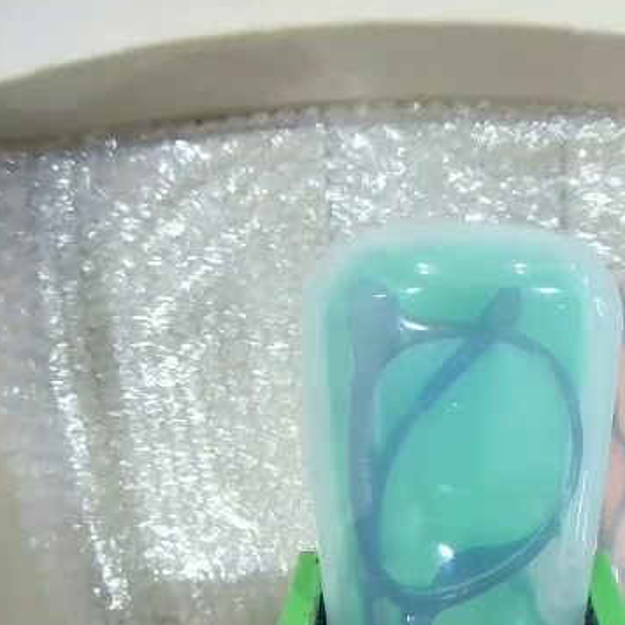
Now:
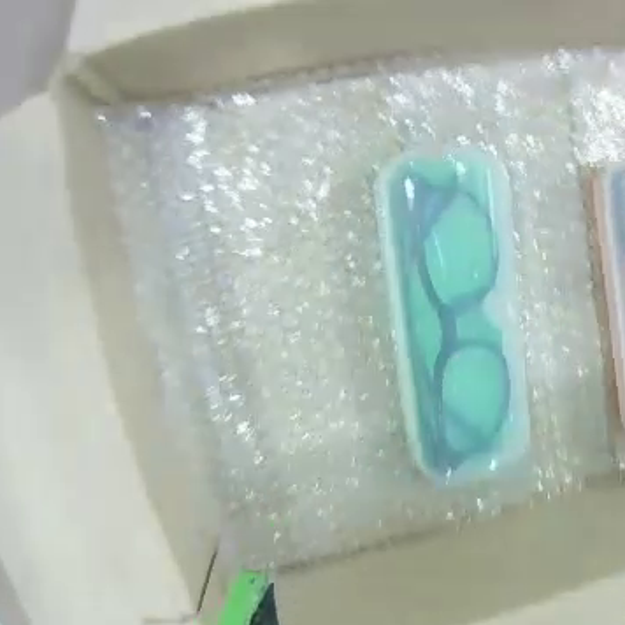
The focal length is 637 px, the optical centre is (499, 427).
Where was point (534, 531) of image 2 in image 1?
out of view
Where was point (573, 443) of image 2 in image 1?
hidden
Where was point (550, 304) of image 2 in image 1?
hidden
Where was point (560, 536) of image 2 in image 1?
out of view
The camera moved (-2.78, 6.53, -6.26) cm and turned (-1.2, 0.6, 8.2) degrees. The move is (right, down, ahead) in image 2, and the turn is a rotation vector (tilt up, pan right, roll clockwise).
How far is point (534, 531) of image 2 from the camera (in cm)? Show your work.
In image 1: out of view, so can't triangulate
Depth ~ 32.9 cm
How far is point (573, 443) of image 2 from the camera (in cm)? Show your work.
In image 1: hidden, so can't triangulate
Depth ~ 35.5 cm
